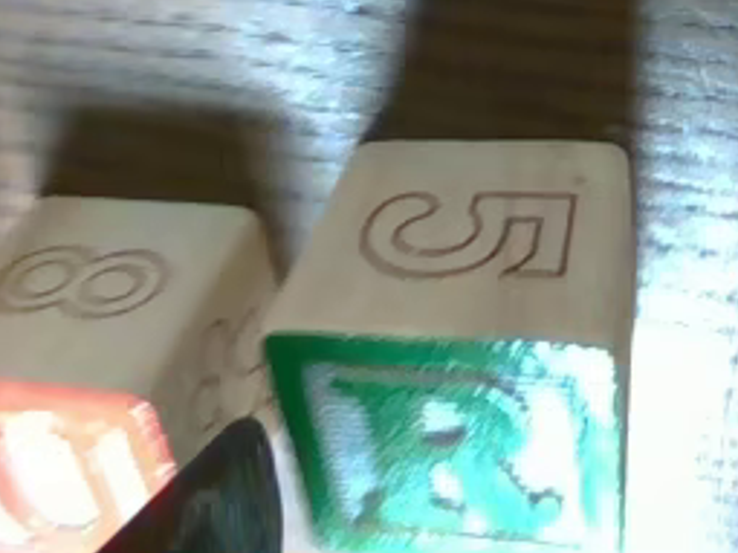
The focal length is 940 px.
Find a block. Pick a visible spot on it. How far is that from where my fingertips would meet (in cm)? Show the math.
Where the fingertips would meet: pixel (486, 485), depth ≈ 9.5 cm
Block: pixel (450, 319), depth ≈ 7.6 cm
Forward = object depth − fingertip depth = 7.6 − 9.5 = -1.9 cm
Right of the fingertips ≈ -0.3 cm
Down from the fingertips ≈ -2.0 cm
Distance = √(forward² + right² + down²) = √((-1.9)² + (-0.3)² + (-2.0)²) = 2.8 cm
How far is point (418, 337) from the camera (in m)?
0.07
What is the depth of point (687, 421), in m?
0.12
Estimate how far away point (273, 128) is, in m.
0.10
